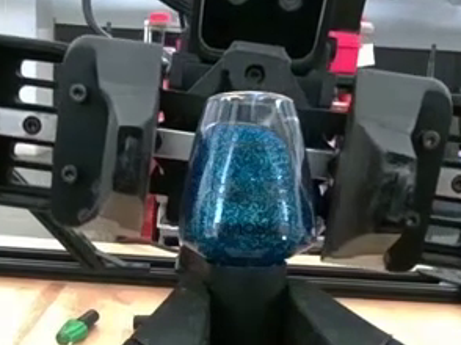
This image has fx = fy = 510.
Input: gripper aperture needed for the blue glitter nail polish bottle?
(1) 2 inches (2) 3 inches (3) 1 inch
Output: 3
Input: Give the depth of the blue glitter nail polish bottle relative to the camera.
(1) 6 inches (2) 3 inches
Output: 2
